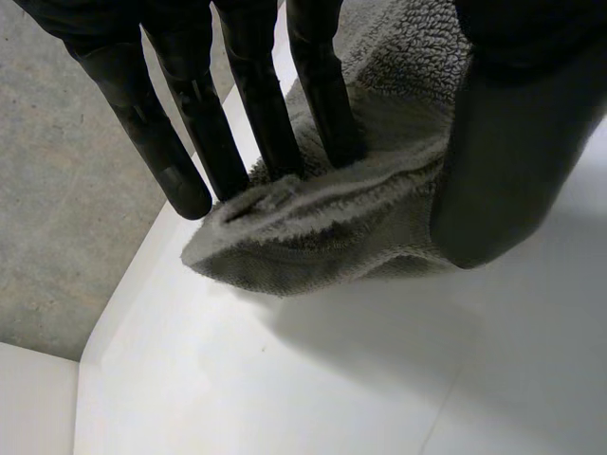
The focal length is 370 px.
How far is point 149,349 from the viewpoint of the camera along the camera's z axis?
33.5cm

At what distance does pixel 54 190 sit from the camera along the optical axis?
506mm

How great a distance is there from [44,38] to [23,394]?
17.20 inches

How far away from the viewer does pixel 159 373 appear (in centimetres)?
29.2

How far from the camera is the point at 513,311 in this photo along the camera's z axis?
0.361ft

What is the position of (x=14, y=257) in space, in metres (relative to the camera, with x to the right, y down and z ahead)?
(-0.390, 0.036, 0.497)

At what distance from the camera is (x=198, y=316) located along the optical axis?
0.28m

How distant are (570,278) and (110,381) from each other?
41.3 cm

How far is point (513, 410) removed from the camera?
0.10 meters

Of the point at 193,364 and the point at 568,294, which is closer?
the point at 568,294

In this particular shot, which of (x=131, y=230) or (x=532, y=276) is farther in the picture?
(x=131, y=230)

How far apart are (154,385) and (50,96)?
0.42 m

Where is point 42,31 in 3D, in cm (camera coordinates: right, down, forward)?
(-33.5, -25.4, 47.1)

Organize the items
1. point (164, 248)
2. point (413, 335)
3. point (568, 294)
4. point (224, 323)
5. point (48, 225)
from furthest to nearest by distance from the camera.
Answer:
point (48, 225)
point (164, 248)
point (224, 323)
point (413, 335)
point (568, 294)

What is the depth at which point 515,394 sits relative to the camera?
0.326 ft

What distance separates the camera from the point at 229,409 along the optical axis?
199 mm

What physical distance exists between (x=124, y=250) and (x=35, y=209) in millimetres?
126

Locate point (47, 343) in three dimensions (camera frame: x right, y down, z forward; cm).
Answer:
(-37.0, 16.3, 53.3)

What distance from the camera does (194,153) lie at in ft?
1.92

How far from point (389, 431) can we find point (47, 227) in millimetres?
548

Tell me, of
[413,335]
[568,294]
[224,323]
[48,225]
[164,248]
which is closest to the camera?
[568,294]

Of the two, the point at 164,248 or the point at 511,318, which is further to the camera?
the point at 164,248
